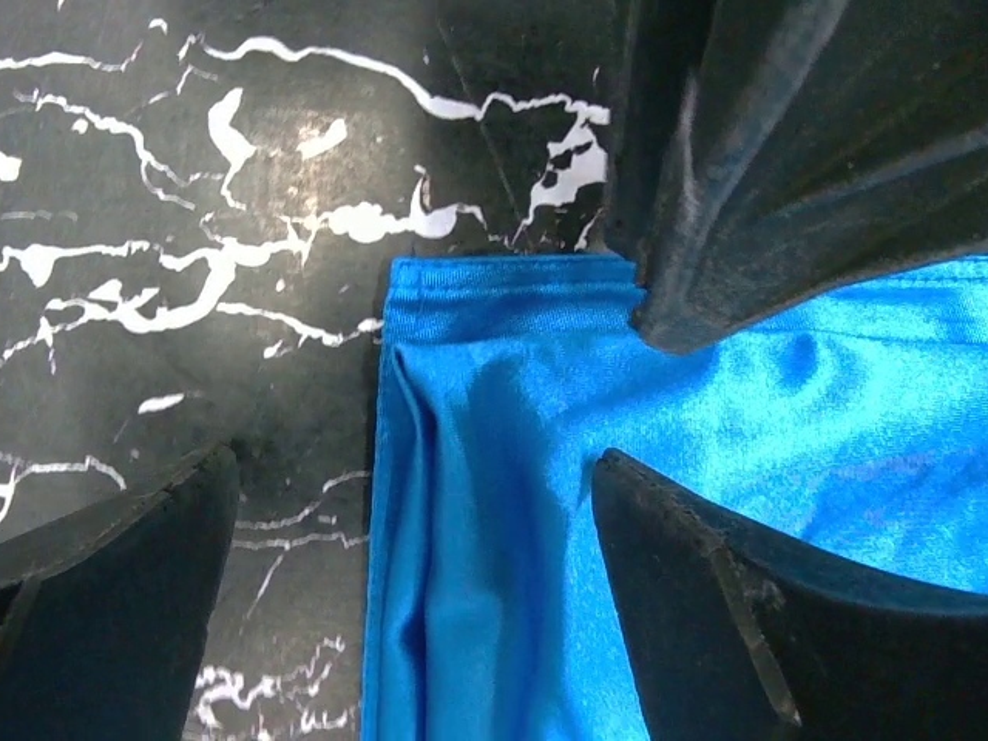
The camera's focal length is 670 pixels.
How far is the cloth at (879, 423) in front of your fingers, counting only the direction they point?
0.011m
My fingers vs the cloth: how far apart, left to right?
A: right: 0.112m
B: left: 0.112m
A
